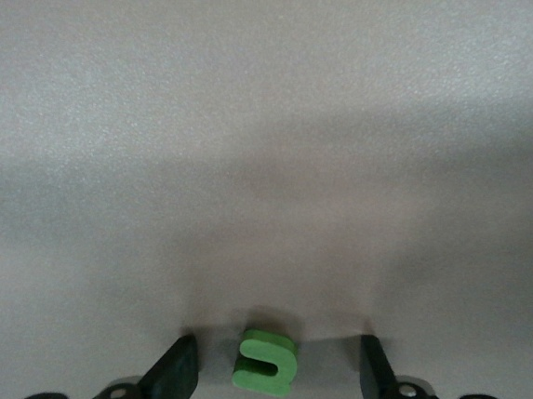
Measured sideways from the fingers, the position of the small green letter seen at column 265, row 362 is 0.2 inches to the left.
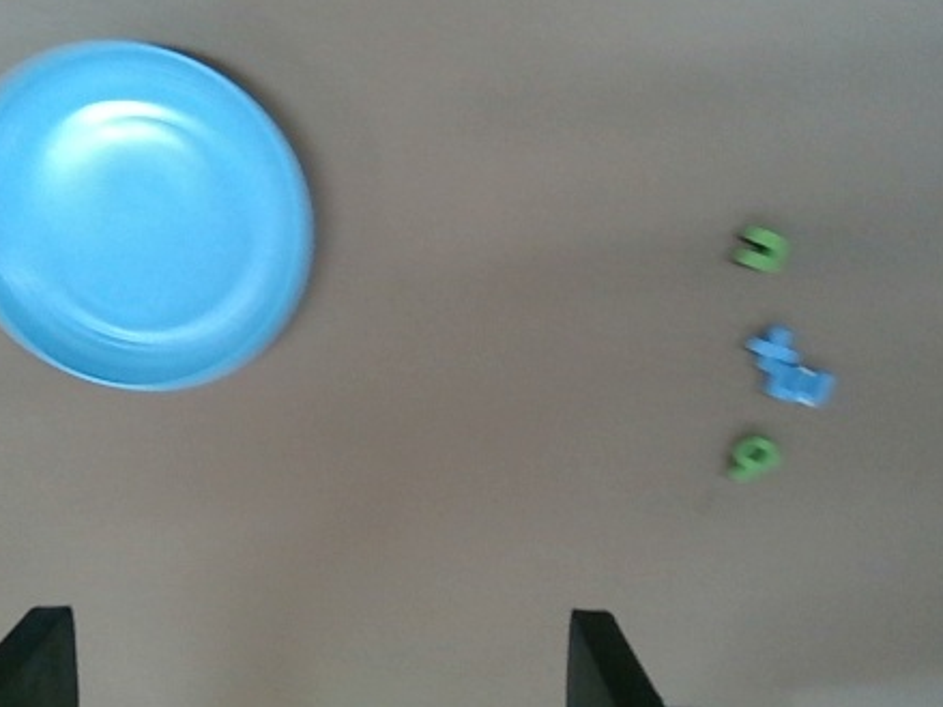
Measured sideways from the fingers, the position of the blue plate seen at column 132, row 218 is 5.3 inches to the left.
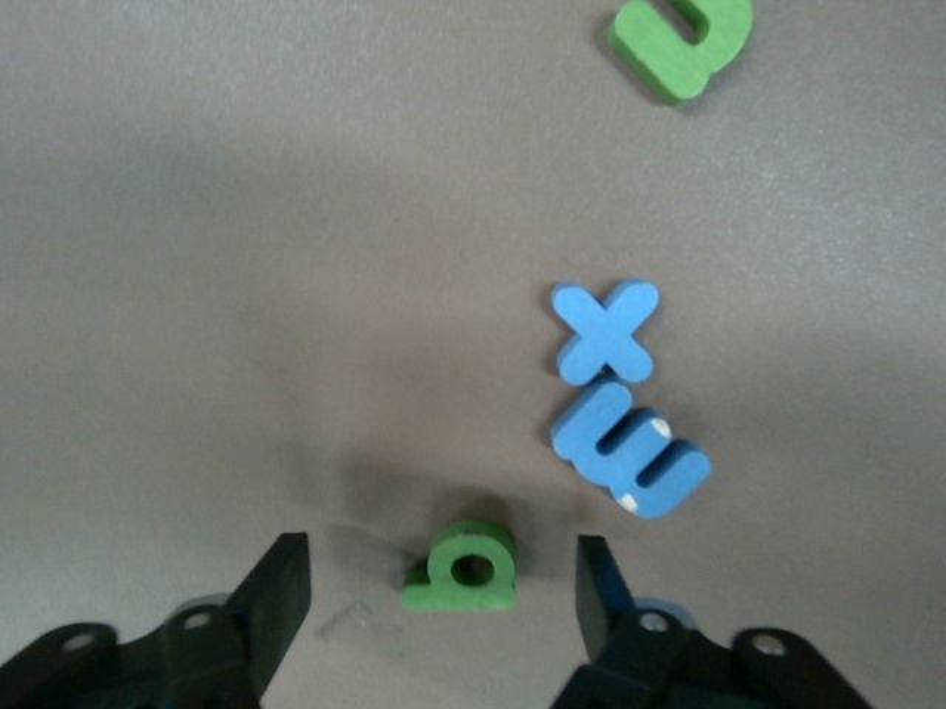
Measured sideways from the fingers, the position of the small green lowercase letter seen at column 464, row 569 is 0.3 inches to the right.
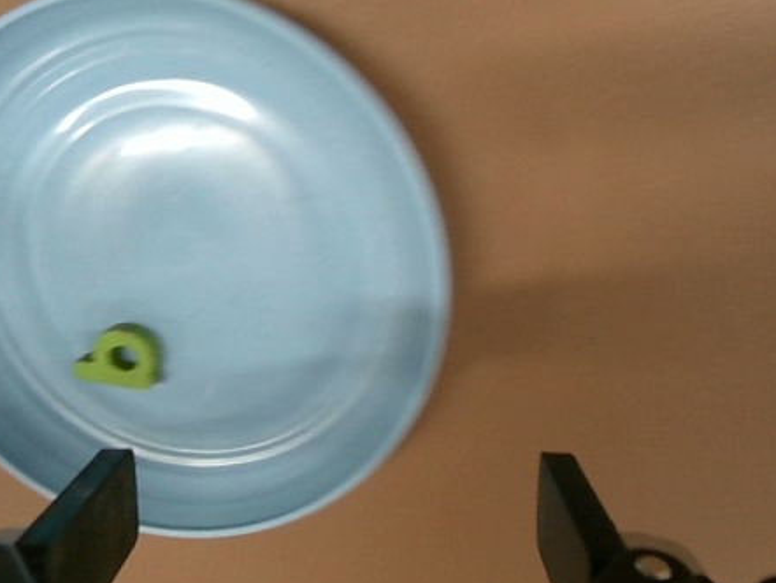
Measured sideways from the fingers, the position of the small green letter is 3.5 inches to the left.
